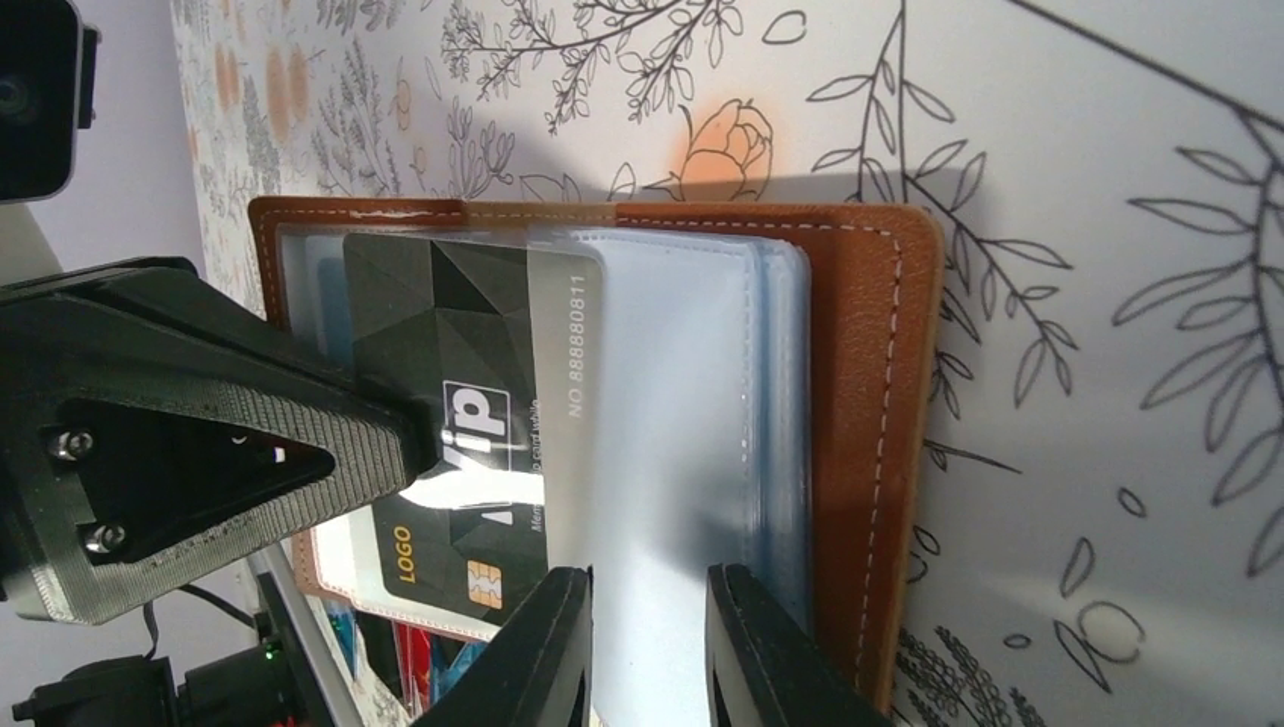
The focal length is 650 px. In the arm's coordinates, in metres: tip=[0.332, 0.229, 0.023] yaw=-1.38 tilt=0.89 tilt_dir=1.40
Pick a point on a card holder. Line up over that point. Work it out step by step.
Card holder: at (871, 243)
Going straight down, the gripper lands at: (702, 581)
Error right in the picture ≈ 0.025 m
Error up in the picture ≈ 0.050 m
Picture right, in the arm's axes = (cos(yaw), sin(yaw)) = (cos(-1.38), sin(-1.38)) = (0.190, -0.982)
Picture up, in the arm's axes = (-sin(yaw), cos(yaw)) = (0.982, 0.190)
Move = error right * picture right + error up * picture up = 0.025 * (0.190, -0.982) + 0.050 * (0.982, 0.190) = (0.054, -0.015) m
Target = tip + move = (0.332, 0.229) + (0.054, -0.015) = (0.386, 0.214) m
Length of the move = sqrt(0.054^2 + (-0.015)^2) = 0.056 m
Lined up before moving (within 0.02 m)? 0.056 >= 0.02, so no
